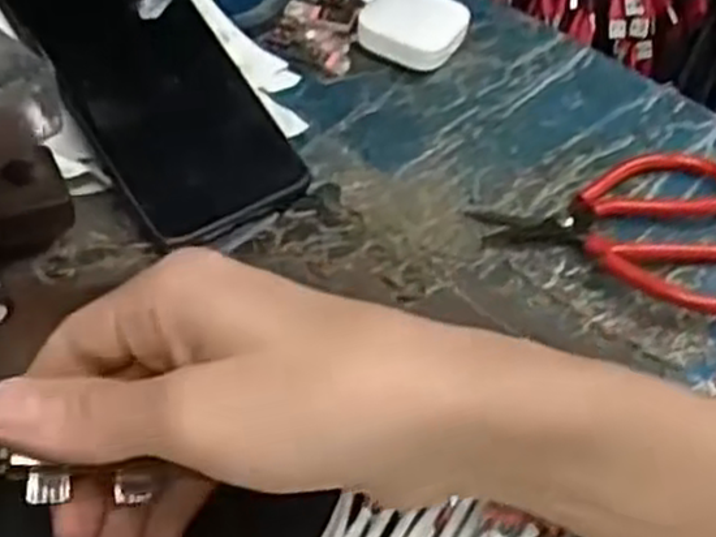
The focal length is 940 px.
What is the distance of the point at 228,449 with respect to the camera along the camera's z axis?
9.28 inches

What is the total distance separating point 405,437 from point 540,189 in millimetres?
218

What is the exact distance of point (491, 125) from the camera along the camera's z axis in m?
0.453

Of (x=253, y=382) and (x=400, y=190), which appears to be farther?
(x=400, y=190)

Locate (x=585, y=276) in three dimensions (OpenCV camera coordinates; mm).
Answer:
(95, 4, 395)

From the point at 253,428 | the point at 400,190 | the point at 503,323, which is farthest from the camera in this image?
the point at 400,190

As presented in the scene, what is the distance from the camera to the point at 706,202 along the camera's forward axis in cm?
42.9

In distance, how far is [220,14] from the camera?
1.496ft

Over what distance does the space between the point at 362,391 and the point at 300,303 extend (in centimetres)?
2.8

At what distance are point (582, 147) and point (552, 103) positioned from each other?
0.034m

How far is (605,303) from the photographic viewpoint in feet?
1.270

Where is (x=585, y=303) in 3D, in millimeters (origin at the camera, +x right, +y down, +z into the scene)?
(93, 14, 385)

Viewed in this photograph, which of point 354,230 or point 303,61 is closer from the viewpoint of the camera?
point 354,230

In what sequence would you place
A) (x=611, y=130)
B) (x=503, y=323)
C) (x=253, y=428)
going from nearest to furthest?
1. (x=253, y=428)
2. (x=503, y=323)
3. (x=611, y=130)

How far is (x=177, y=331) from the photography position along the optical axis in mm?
252

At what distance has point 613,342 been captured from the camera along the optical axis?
0.374 meters

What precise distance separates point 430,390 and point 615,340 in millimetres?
162

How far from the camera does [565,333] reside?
1.228ft

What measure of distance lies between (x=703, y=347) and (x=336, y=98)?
0.661 feet

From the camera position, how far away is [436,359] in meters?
0.238

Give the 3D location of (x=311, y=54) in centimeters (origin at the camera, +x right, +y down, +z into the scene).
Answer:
(-2.3, -10.6, 47.1)

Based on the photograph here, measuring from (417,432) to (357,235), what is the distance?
0.558 ft
